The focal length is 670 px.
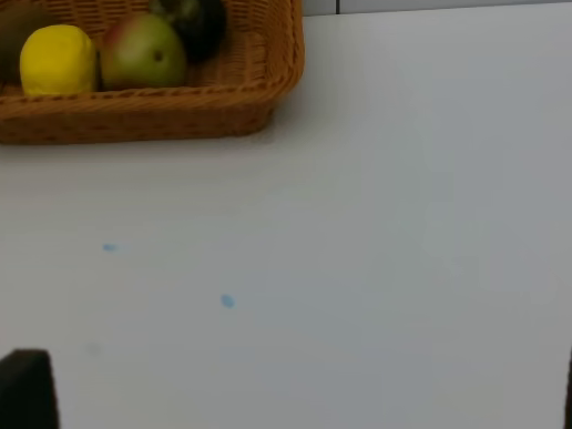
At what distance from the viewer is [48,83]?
0.527m

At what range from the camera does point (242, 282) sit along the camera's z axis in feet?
1.516

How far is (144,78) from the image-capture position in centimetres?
53.5

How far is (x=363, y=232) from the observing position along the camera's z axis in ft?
1.599

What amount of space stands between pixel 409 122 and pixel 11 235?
322 millimetres

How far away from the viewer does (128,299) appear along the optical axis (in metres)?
0.456

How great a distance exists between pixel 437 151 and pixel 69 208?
28.9cm

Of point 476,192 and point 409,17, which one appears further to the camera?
point 409,17

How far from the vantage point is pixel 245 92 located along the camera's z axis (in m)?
0.497

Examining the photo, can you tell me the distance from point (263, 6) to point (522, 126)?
0.258 meters

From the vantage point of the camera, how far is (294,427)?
395mm

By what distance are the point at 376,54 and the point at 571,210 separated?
0.757 feet

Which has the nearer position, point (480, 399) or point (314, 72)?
point (480, 399)

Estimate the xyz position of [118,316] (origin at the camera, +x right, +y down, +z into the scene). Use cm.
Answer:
(-11.0, 6.7, 44.8)

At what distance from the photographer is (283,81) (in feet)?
1.640

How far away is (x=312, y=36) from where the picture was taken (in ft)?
2.119

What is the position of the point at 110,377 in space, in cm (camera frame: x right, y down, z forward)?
(-10.8, 10.0, 42.0)

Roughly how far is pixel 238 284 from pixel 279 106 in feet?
0.606

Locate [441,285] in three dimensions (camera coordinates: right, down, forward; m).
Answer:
(0.105, 0.048, 0.456)

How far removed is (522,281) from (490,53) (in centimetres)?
25.4

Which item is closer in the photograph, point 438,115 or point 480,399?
point 480,399
